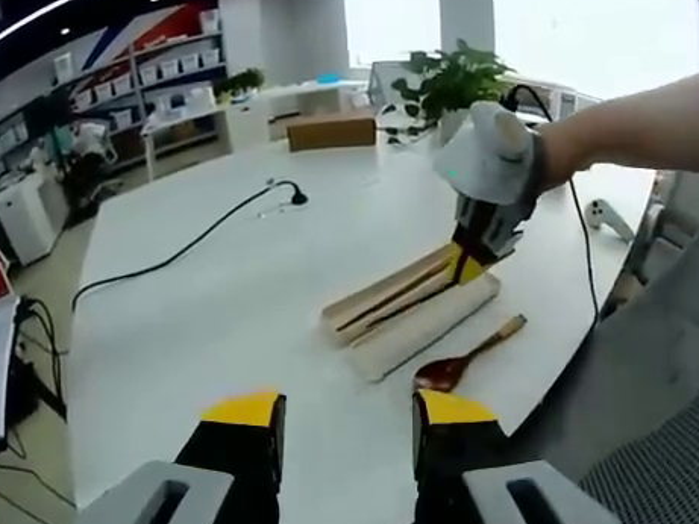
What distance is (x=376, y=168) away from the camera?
85.6cm

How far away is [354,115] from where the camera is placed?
1048mm

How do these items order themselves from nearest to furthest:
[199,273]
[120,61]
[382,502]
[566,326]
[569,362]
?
1. [382,502]
2. [569,362]
3. [566,326]
4. [199,273]
5. [120,61]

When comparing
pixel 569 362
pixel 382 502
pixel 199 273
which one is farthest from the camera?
pixel 199 273

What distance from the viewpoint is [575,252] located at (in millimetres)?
482

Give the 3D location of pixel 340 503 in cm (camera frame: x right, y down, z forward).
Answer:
(-1.1, 21.7, 22.8)

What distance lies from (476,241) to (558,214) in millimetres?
449

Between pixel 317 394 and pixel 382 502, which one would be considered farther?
pixel 317 394

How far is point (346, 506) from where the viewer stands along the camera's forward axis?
22.5 centimetres

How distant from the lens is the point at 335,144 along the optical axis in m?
1.042

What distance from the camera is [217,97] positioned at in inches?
117.37

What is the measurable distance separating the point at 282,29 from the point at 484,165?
236.48 inches

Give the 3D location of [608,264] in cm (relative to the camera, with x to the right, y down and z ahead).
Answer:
(47.0, 1.0, 44.3)

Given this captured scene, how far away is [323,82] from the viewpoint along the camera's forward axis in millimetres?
3260

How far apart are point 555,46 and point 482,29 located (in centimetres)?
71.3

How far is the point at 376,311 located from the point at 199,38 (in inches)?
226.73

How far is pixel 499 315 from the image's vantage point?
0.392 m

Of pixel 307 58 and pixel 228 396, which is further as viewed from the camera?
pixel 307 58

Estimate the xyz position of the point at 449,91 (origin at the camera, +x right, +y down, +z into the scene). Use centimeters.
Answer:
(32.0, -55.0, 89.6)

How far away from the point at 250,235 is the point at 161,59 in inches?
214.43

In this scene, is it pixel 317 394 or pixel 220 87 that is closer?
pixel 317 394

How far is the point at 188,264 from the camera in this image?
550 millimetres

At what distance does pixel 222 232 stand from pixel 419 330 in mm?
455
